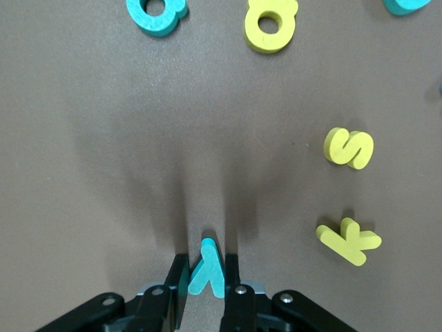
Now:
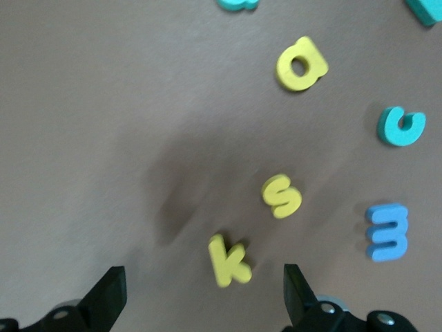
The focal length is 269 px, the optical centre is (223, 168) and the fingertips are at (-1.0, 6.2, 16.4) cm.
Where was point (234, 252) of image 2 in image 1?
[347, 230]
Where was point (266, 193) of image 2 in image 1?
[334, 155]
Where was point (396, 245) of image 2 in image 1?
out of view
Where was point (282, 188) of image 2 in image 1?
[344, 140]
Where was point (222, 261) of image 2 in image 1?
[343, 244]
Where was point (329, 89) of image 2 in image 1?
[311, 17]
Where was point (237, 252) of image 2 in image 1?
[350, 227]
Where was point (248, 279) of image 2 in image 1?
[380, 241]
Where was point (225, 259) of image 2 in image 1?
[345, 241]
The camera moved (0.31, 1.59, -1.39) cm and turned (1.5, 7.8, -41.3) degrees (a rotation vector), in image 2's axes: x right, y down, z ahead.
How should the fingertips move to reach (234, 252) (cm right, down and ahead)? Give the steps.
Match in image 1: (347, 230)
Lens distortion: small
Without the rotation = (347, 230) rotated by (-1.5, -7.8, 41.3) degrees = (238, 287)
Shift in y = 287 - 252 = 35 px
Pixels from centre = 287 - 168 = 119 px
Depth = (focal length × move down - pixels from centre × move ahead) / shift = (269 × 1.59 - 119 × (-1.39)) / 35 = (427.71 - (-165.41)) / 35 = 593.12 / 35 = 16.9 cm
Right of the camera = (x - centre x) × depth / focal length = (234 - 223) × 16.9 / 269 = 0.7 cm
Down from the camera = (y - centre y) × depth / focal length = (252 - 168) × 16.9 / 269 = 5.3 cm
Offset = (right, down, depth) - fingertips = (0.7, 5.3, 16.9) - (-1.0, 6.2, 16.4) = (1.7, -0.9, 0.5) cm
Would the fingertips close on that exact spot? maybe
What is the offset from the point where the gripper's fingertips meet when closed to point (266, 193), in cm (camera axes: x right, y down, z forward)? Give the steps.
Match in image 1: (334, 155)
Lens distortion: small
Without the rotation = (334, 155) rotated by (-1.5, -7.8, 41.3) degrees = (276, 223)
Shift in y = 223 - 193 = 30 px
Pixels from centre = 223 - 168 = 55 px
Depth = (focal length × move down - pixels from centre × move ahead) / shift = (269 × 1.59 - 55 × (-1.39)) / 30 = (427.71 - (-76.45)) / 30 = 504.16 / 30 = 16.8 cm
Right of the camera = (x - centre x) × depth / focal length = (266 - 223) × 16.8 / 269 = 2.7 cm
Down from the camera = (y - centre y) × depth / focal length = (193 - 168) × 16.8 / 269 = 1.6 cm
Offset = (right, down, depth) - fingertips = (2.7, 1.6, 16.8) - (-1.0, 6.2, 16.4) = (3.7, -4.6, 0.4) cm
Would the fingertips close on that exact spot? no
